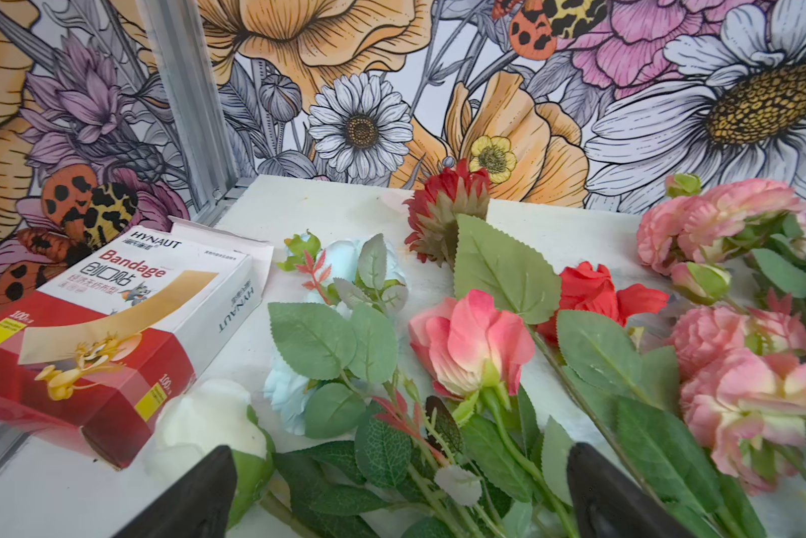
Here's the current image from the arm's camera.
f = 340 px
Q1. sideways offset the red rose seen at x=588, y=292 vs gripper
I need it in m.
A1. right by 0.129

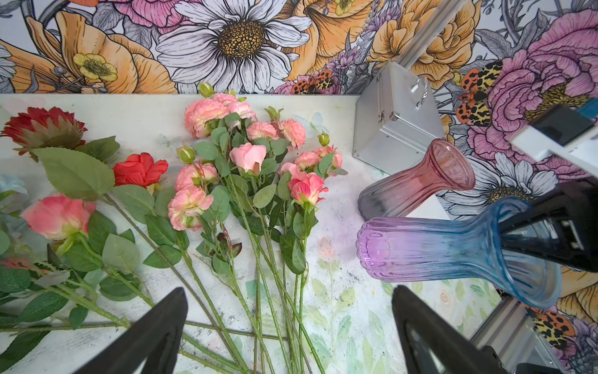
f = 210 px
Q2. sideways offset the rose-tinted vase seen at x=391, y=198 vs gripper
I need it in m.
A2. right by 0.214

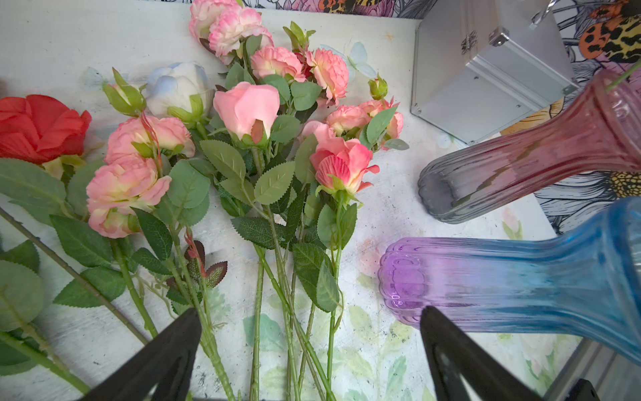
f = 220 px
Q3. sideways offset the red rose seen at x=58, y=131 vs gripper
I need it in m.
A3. left by 0.217

